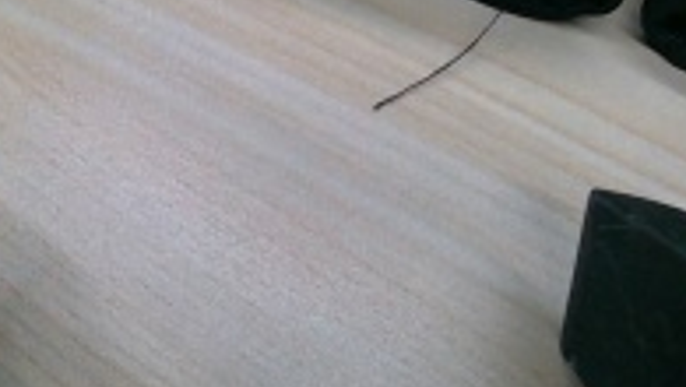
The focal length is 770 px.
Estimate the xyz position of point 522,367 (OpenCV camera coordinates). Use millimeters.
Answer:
(23, 23, 107)

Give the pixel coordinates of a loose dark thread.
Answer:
(437, 72)

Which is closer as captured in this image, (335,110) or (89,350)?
(89,350)

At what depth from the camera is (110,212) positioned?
10.6 centimetres

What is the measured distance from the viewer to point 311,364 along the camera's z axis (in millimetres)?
102

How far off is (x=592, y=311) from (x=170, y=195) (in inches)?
2.21

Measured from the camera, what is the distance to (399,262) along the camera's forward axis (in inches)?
4.37

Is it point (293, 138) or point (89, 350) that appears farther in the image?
point (293, 138)

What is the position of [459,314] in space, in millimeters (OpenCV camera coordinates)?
(15, 16, 109)

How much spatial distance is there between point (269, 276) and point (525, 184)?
1.62 inches

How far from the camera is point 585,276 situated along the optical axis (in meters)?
0.089

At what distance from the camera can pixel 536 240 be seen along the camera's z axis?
0.116m

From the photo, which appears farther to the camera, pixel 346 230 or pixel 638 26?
pixel 638 26

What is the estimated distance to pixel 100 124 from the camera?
113 millimetres

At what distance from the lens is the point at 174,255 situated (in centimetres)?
10.5

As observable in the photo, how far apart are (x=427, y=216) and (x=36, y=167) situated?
0.189 ft

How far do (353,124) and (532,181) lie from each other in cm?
2.7

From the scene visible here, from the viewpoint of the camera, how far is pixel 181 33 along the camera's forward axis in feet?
0.403
